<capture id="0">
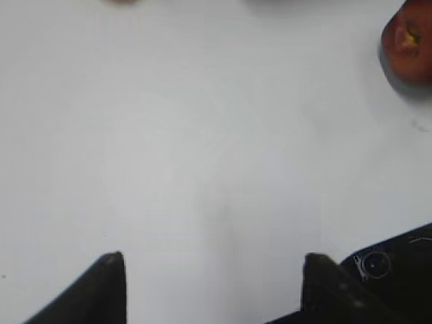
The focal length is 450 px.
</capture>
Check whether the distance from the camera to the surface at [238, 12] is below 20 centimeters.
no
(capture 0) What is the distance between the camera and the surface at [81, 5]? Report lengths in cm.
37.3 centimeters
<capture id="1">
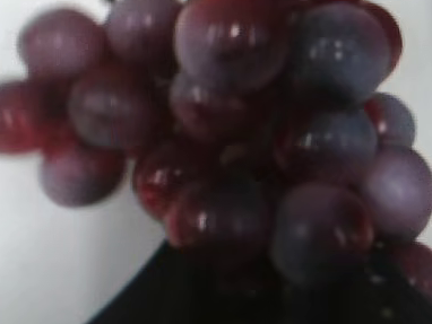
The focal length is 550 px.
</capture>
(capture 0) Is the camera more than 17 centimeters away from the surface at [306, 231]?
yes
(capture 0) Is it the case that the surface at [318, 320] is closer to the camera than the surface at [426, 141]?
yes
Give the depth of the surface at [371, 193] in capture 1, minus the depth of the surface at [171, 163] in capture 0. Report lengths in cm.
-24.7 centimeters
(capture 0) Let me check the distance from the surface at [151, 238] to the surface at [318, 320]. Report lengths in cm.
24.4 centimeters
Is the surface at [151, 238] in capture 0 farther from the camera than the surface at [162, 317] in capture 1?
yes
